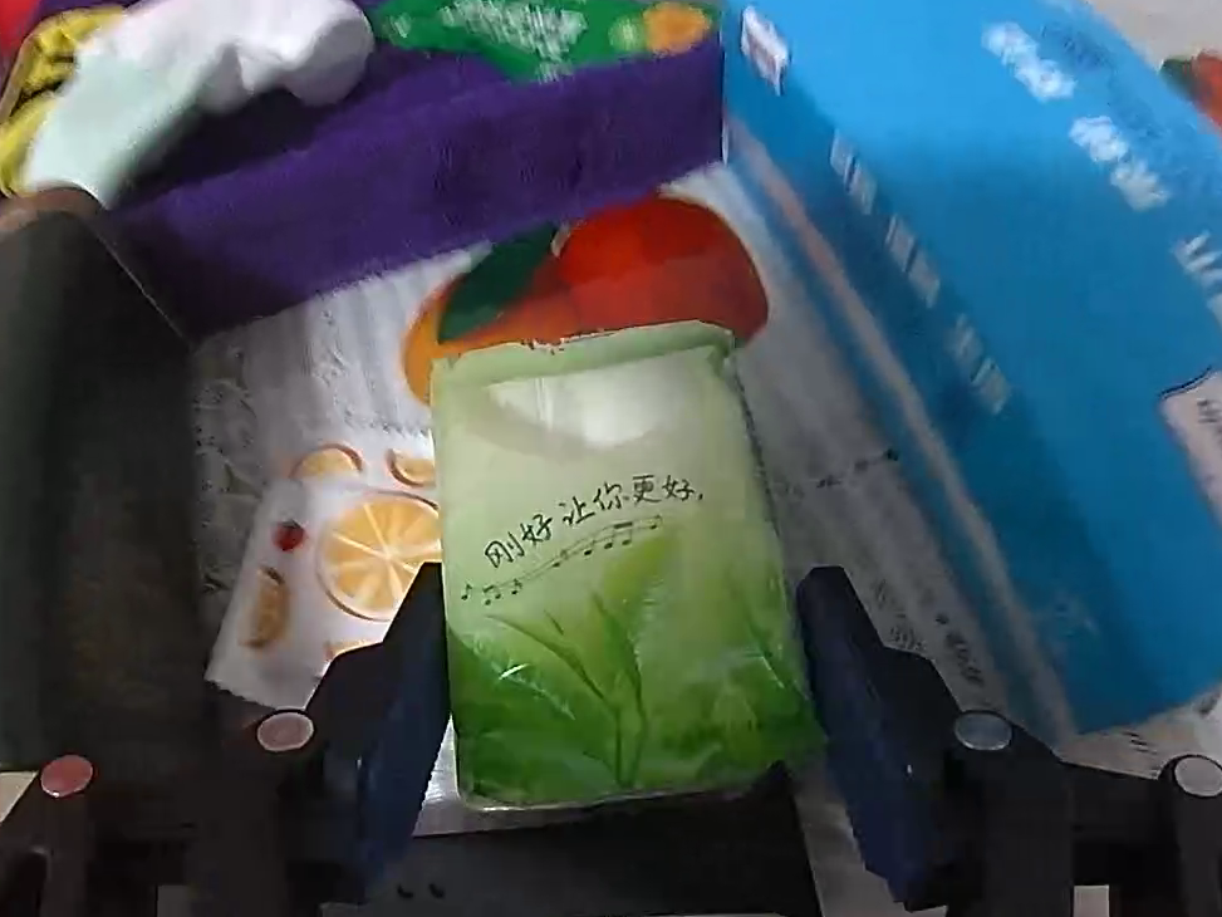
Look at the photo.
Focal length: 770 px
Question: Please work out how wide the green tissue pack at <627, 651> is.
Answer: 0.048 m.

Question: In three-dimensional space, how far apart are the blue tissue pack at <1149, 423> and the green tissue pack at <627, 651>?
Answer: 0.078 m.

